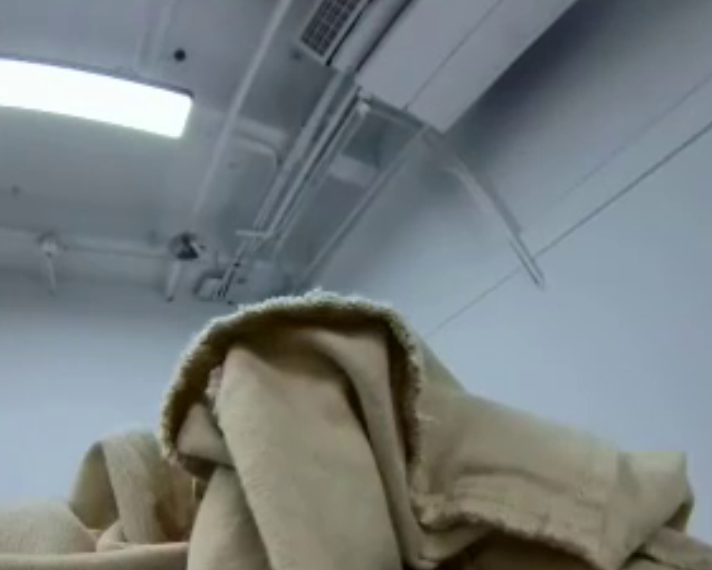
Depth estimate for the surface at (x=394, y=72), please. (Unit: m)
1.54
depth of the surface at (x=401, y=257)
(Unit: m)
2.21
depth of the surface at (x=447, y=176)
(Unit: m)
2.04
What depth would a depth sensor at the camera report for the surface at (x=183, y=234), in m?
2.01
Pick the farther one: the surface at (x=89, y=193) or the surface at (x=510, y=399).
surface at (x=89, y=193)
